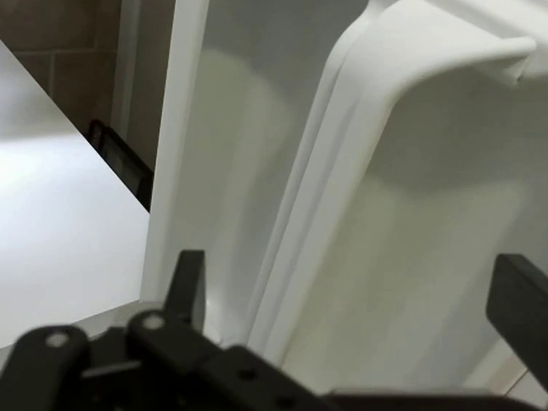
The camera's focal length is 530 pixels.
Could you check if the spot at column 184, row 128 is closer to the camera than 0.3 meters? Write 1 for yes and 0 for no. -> 0
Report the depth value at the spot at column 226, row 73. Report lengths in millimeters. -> 521 millimeters.
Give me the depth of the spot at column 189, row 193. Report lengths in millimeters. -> 580 millimeters.
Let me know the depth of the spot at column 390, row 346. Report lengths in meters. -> 0.526 meters.
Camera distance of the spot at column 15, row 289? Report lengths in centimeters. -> 74.3 centimeters.
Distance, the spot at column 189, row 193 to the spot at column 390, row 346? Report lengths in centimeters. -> 26.2 centimeters.
